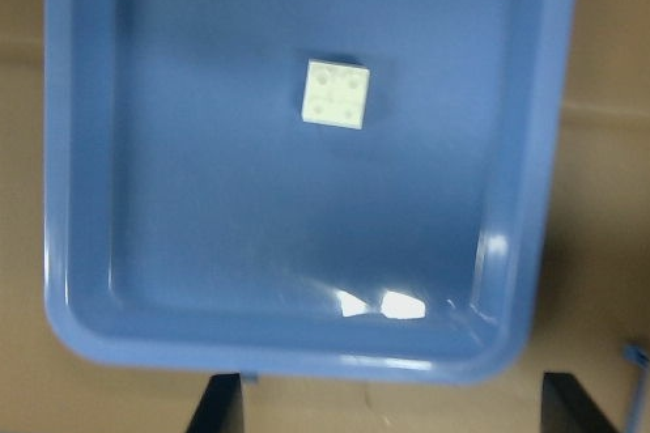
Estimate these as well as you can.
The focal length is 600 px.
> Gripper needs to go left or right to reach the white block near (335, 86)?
Left
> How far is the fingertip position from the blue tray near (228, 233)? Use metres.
Around 0.231 m
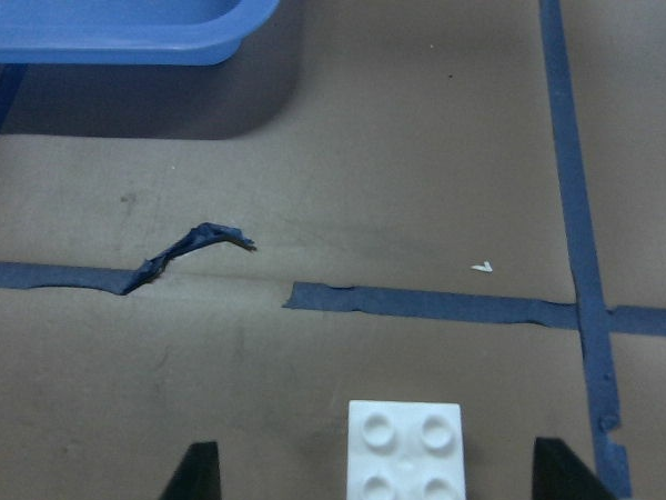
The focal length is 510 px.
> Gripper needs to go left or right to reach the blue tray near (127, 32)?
Left
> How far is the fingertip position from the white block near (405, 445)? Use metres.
Around 0.022 m
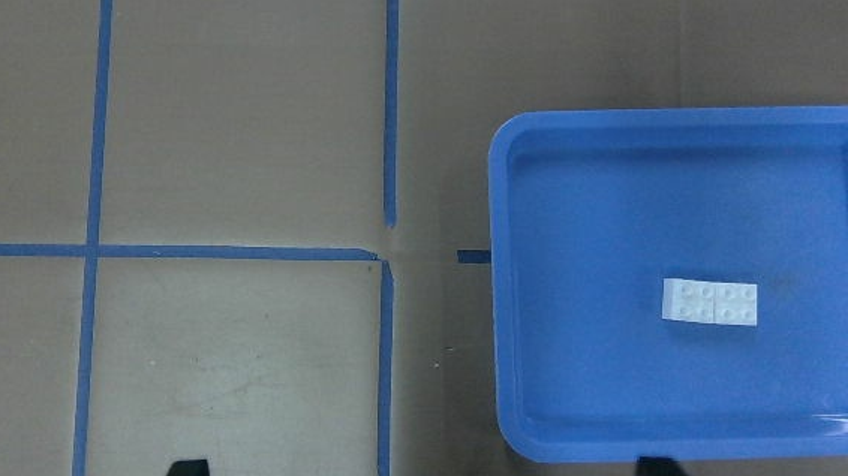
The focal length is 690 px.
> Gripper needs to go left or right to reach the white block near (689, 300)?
Right
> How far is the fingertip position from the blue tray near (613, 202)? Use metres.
Around 0.441 m
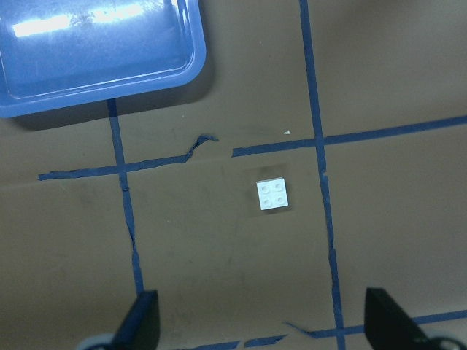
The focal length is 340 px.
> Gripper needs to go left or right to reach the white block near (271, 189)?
Right
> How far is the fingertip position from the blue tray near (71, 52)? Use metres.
Around 0.372 m
